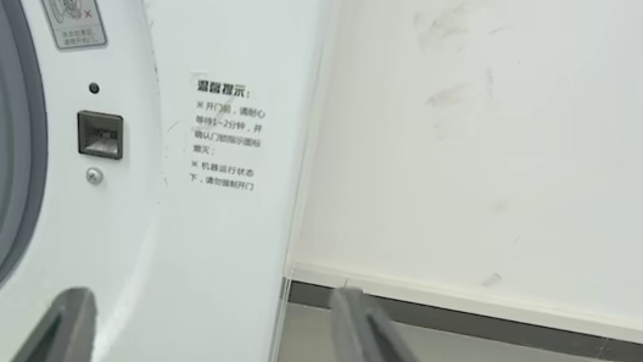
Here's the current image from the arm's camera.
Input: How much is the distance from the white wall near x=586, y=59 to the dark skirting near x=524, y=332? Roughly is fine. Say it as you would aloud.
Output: Sixteen inches.
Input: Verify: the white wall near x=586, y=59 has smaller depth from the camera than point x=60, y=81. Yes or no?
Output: No.
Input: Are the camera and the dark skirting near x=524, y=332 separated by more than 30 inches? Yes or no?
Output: Yes.
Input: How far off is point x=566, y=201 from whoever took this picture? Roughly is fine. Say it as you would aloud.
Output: Thirty-six inches.
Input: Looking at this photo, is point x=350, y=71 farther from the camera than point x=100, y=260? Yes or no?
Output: Yes.
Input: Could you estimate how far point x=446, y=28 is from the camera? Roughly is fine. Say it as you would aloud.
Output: Thirty-three inches.
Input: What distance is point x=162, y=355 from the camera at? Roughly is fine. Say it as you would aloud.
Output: Twelve inches.
